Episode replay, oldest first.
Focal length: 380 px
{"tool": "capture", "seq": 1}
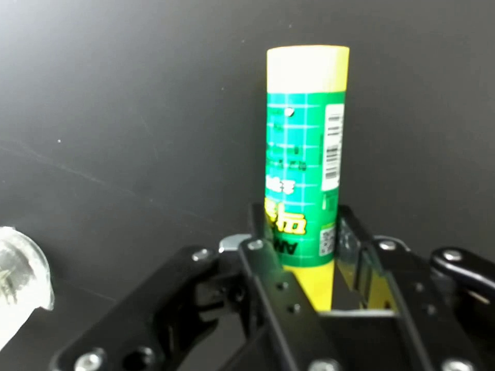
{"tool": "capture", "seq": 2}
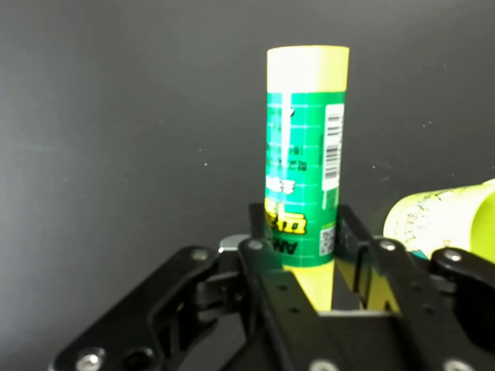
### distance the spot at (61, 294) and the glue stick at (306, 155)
22.8 centimeters

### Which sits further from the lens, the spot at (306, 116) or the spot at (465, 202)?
the spot at (465, 202)

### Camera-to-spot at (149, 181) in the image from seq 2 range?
30.3 centimeters

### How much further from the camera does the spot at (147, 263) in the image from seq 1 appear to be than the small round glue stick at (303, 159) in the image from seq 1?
4.8 centimeters

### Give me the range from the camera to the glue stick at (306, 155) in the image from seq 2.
14.8 centimeters

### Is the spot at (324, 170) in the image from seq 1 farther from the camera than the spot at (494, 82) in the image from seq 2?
no

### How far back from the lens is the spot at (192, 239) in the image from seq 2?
30.7 centimeters

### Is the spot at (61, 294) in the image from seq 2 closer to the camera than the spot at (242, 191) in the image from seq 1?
no

